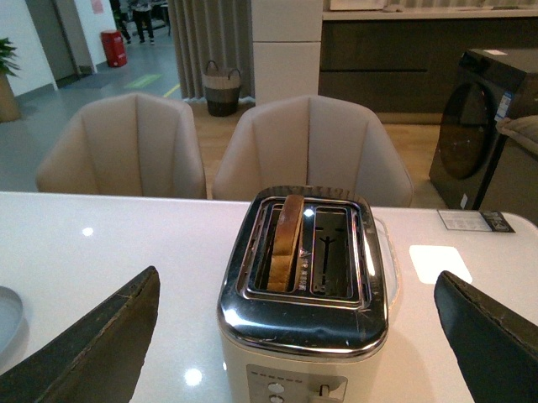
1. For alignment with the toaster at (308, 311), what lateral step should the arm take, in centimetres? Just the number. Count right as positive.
+2.5
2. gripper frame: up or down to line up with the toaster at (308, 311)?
down
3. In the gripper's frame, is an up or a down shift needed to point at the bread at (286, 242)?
down
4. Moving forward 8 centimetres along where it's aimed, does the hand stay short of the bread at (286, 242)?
yes
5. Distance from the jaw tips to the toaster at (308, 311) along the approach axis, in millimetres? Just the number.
124
